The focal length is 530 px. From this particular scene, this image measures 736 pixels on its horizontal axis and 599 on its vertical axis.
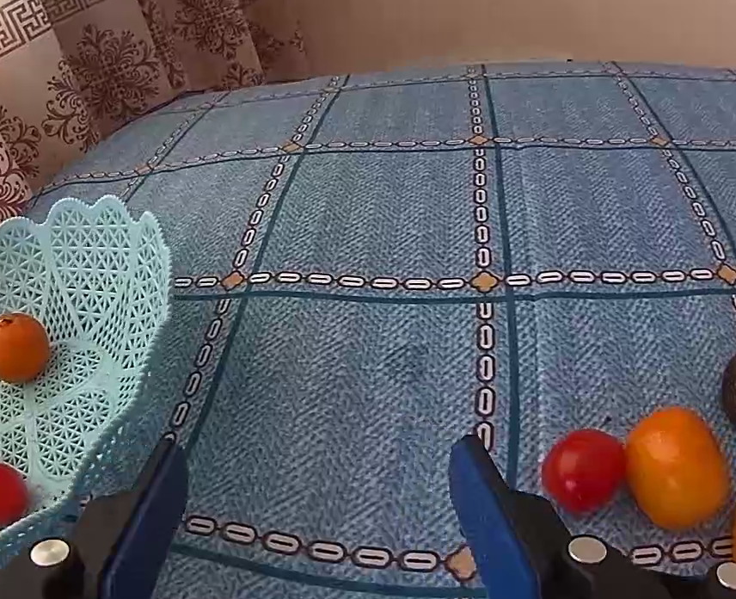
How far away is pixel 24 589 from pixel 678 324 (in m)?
0.246

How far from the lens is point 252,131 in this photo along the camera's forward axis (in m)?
0.396

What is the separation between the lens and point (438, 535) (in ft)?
0.551

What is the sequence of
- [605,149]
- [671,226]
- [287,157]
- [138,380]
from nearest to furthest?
[138,380], [671,226], [605,149], [287,157]

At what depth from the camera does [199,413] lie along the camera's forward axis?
0.716ft

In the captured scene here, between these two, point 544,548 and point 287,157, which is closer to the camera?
point 544,548

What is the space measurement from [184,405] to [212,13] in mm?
703

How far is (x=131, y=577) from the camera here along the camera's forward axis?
2.78 inches

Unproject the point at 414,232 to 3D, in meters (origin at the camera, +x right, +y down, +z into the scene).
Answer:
(0.025, -0.035, 0.279)

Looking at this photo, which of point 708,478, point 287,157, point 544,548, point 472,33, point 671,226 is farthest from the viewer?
point 472,33

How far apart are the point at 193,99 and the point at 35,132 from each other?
0.178m

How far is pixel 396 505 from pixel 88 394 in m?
0.158

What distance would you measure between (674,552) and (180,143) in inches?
17.24

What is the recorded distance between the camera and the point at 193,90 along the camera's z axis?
757 millimetres

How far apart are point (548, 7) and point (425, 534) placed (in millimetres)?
1104

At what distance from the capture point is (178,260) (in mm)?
295

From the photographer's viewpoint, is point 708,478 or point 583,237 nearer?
point 708,478

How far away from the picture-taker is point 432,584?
156 millimetres

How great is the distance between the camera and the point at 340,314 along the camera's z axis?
0.808 feet

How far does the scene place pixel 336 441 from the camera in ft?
0.653

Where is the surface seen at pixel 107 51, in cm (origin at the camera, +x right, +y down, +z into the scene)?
(-31.1, -30.7, 54.0)

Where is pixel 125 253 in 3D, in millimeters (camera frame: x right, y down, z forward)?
(-125, -24, 254)
